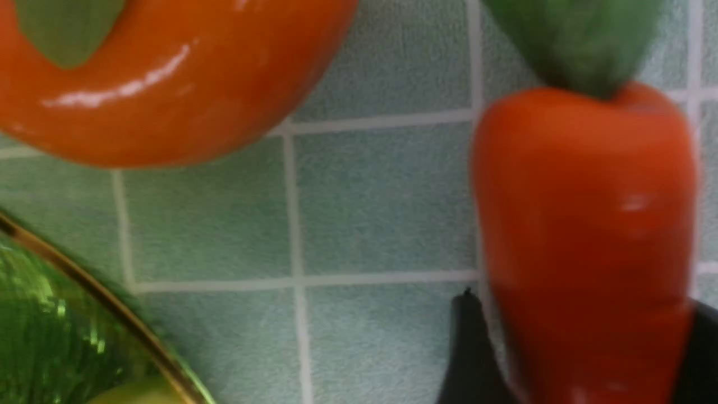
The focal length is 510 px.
The camera sees the surface at [558, 238] at a depth of 0.092 m.
The camera sees the surface at [500, 53] at a depth of 0.124 m.
The camera sees the surface at [696, 262] at a depth of 0.123 m.
The camera sees the surface at [440, 155] at a depth of 0.129 m.
The camera sees the surface at [329, 76] at a depth of 0.131 m.
The camera sees the surface at [157, 288] at a depth of 0.144 m.
Between the surface at [157, 288] and the surface at [696, 262], the distance is 0.140 m.
